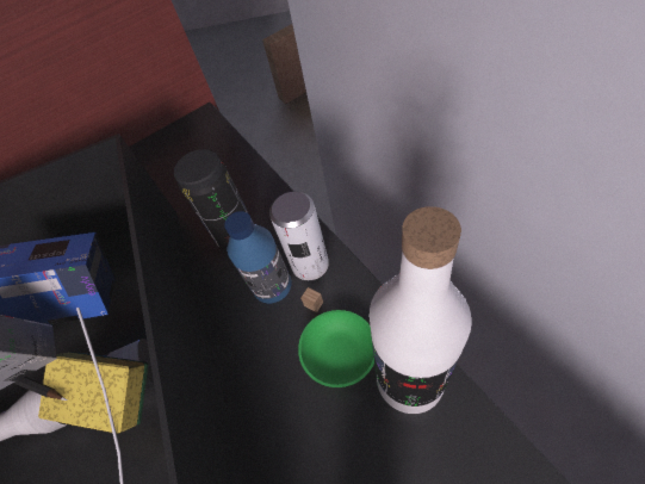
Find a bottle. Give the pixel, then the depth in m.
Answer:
[256, 258], 0.453 m

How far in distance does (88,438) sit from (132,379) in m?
0.145

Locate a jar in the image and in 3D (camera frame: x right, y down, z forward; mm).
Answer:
(209,191), at (-141, -63, 490)

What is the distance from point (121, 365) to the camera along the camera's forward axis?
40.2 centimetres

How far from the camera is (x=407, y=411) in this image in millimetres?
434

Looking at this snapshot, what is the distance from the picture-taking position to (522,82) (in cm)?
46.4

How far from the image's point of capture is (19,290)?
16.99 inches

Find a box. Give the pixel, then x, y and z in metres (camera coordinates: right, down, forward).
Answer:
(47, 279), at (-0.309, 0.042, 0.434)

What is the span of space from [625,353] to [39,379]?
81.3cm

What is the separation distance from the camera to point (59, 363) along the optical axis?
1.356 feet

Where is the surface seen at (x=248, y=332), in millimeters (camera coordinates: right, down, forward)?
(-98, 120, 522)

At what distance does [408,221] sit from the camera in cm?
21.8

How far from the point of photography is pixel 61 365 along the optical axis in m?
0.412

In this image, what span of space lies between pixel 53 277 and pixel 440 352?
0.416 meters

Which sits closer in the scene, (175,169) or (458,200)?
(175,169)

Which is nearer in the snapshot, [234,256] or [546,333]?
[234,256]

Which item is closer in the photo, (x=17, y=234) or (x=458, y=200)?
(x=17, y=234)

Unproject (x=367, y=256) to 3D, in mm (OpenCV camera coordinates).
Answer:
(148, 49, 1312)

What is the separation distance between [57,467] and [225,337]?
24.3 centimetres

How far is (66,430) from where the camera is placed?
1.572ft
